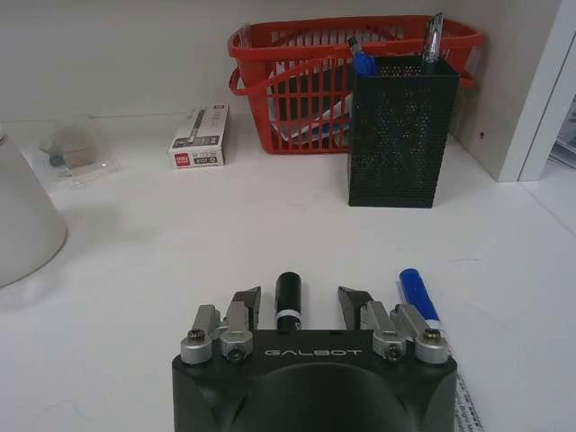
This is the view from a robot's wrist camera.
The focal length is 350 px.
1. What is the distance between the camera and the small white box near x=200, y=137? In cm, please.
about 40 cm
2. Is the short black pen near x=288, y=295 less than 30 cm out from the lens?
yes
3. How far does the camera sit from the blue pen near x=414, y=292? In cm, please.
about 21 cm
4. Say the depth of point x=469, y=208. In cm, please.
about 30 cm
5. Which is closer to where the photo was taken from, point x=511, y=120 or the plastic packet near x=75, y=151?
point x=511, y=120
